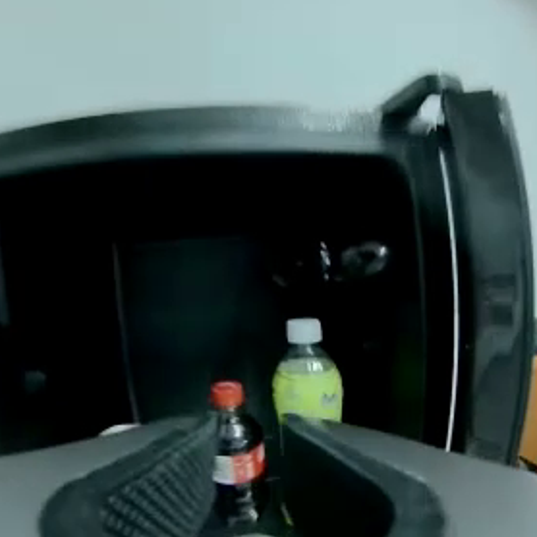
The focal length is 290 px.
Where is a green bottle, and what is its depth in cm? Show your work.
Pixel: (306, 375)
Endpoints: (277, 369), (337, 369)
Span in pixels = 337 − 277 = 60 px
Actual span ≈ 5.2 cm
Distance from the camera = focal length × actual span / span in pixels = 290 × 5.2 / 60 = 25.1 cm
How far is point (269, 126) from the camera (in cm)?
17.2
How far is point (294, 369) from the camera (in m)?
0.24
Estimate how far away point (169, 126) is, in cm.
16.2
